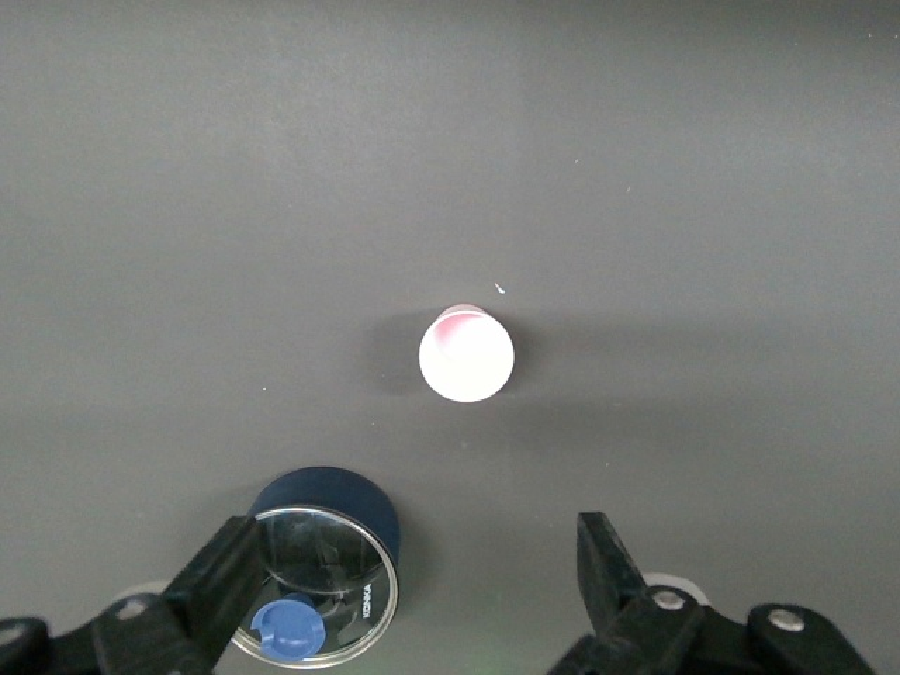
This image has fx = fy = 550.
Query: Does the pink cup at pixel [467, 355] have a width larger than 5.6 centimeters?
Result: Yes
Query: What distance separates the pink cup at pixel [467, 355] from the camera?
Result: Roughly 478 millimeters.
